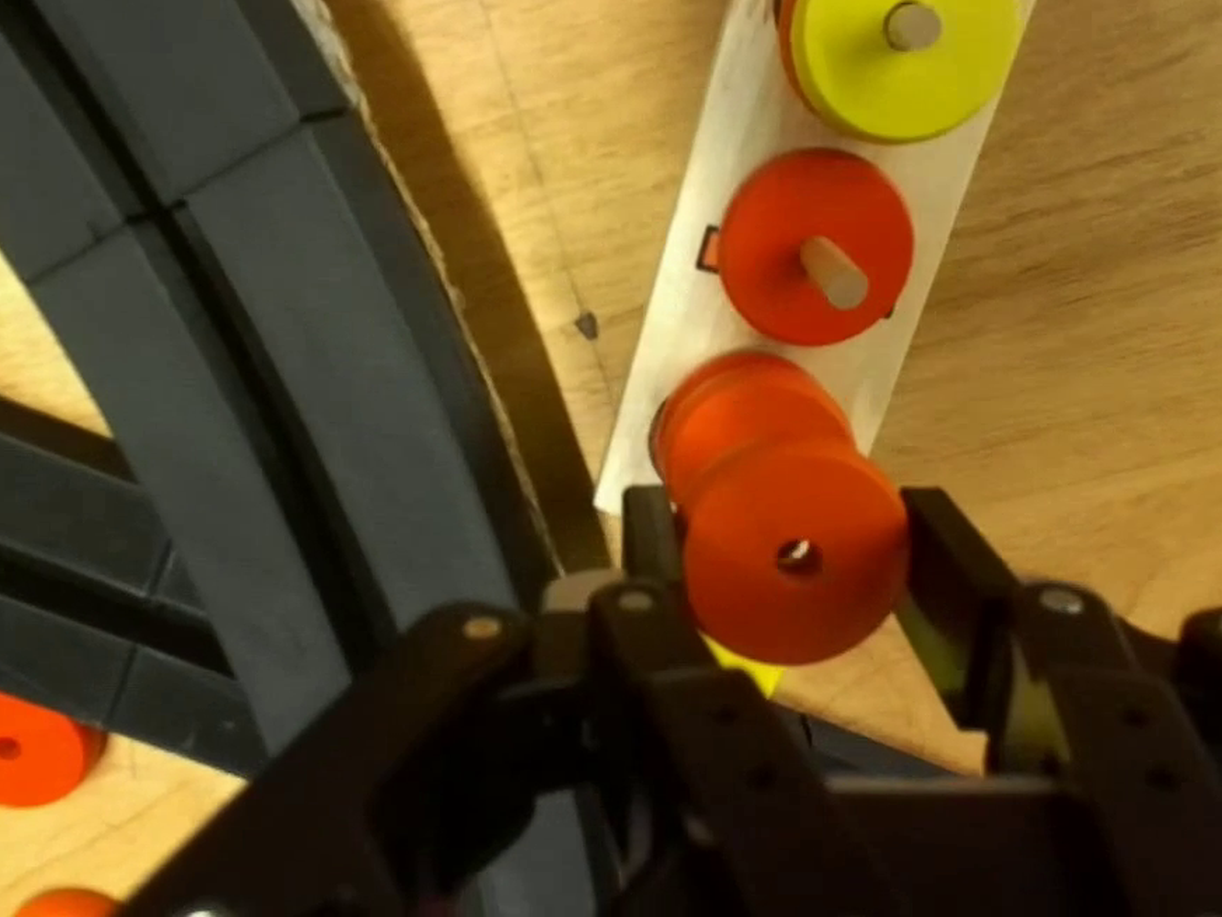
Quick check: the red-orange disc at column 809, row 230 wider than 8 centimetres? No.
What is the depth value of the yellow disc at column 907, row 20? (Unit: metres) 0.165 metres or so.
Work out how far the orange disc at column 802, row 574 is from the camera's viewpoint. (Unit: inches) The depth is 6.3 inches.
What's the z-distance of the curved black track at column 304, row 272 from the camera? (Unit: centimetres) 17.0 centimetres.
